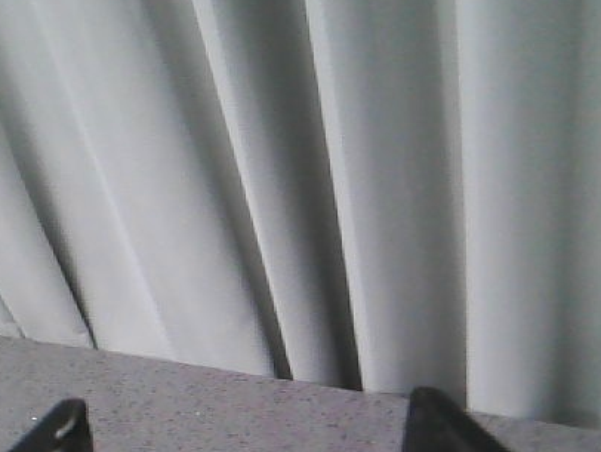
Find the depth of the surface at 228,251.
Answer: about 0.587m
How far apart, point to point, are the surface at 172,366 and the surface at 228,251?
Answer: about 0.132m
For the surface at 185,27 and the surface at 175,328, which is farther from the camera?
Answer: the surface at 175,328
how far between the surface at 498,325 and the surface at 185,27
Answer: about 0.300m
